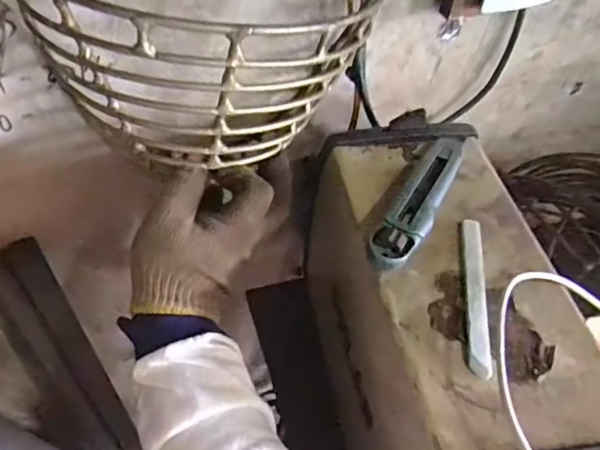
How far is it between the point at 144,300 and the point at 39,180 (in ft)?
0.666

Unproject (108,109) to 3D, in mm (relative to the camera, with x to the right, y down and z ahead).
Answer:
(-130, -78, 347)

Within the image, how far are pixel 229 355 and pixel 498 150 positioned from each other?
431 millimetres

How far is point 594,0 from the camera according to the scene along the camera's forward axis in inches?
19.67

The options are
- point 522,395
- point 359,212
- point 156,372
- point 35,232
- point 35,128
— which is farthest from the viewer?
point 35,232

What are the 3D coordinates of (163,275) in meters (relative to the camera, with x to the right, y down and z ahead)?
(-0.097, 0.036, 0.362)

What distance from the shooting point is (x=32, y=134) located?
44.2cm

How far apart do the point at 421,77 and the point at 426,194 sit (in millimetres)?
184

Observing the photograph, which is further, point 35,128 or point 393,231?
point 35,128

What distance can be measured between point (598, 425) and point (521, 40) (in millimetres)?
365

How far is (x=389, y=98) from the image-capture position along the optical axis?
0.530m

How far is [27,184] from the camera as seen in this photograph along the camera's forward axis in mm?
478

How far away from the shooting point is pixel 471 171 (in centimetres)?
42.5

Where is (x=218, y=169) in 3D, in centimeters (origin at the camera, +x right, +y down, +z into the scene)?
(-6.0, -4.1, 38.1)

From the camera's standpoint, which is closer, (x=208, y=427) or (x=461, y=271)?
(x=208, y=427)

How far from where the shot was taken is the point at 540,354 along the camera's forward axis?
0.321m

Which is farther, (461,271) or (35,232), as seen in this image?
(35,232)

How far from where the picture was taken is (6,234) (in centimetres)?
50.5

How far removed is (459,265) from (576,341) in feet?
0.274

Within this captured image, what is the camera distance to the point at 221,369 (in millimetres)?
348

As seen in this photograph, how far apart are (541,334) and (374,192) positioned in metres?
0.153

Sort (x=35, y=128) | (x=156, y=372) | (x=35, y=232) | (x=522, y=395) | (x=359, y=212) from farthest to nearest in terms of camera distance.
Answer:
(x=35, y=232) > (x=35, y=128) > (x=359, y=212) > (x=156, y=372) > (x=522, y=395)

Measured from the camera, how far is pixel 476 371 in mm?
313
